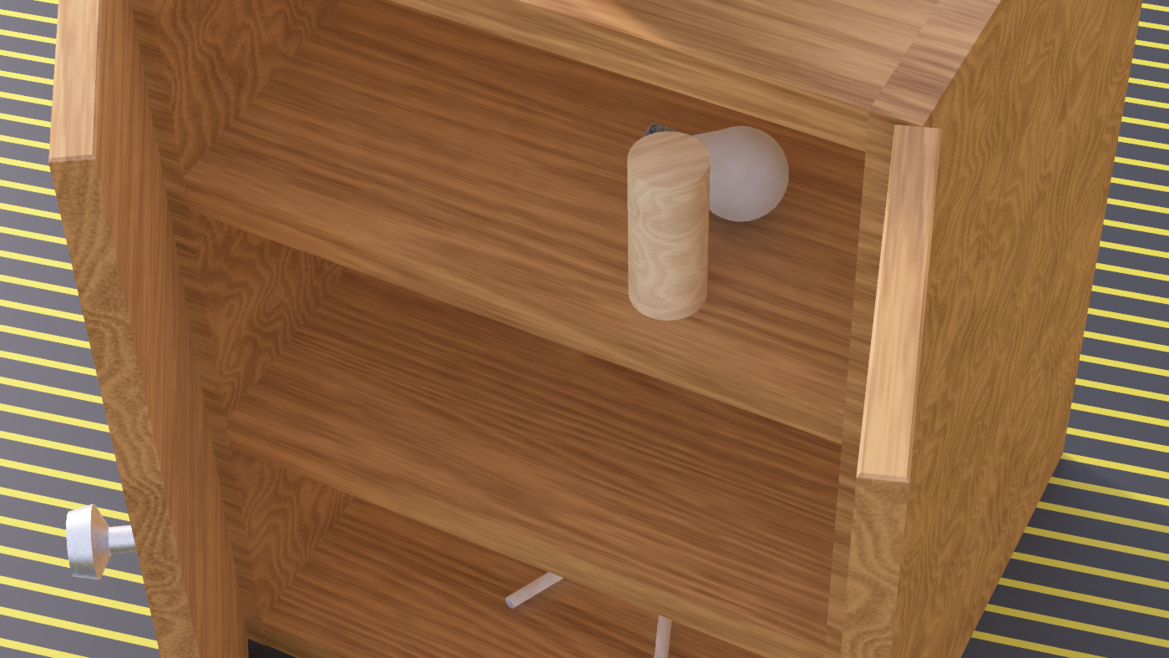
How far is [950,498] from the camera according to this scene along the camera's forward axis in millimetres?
1015

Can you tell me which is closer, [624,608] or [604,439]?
[604,439]

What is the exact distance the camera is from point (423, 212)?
951 mm

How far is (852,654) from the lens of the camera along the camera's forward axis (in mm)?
738

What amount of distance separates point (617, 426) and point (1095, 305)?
14.10 inches

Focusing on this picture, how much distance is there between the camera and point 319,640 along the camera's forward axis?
3.791 ft

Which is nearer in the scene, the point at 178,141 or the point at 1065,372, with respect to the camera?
the point at 178,141

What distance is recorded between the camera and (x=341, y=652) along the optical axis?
115.1 centimetres

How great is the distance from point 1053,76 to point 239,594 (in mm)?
440

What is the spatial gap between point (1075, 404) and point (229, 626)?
17.26 inches

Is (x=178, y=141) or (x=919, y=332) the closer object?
(x=919, y=332)

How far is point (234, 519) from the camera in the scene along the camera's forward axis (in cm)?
111.4

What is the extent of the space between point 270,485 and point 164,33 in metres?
0.267

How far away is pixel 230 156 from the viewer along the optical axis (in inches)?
38.34

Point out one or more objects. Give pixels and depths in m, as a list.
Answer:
- cylinder [668, 225]: 0.877 m

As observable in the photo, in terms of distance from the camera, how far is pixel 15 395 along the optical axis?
1.285m

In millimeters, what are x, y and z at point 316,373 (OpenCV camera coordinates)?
(-112, 19, 1082)

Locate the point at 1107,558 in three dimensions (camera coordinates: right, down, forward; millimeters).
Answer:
(242, 106, 1202)
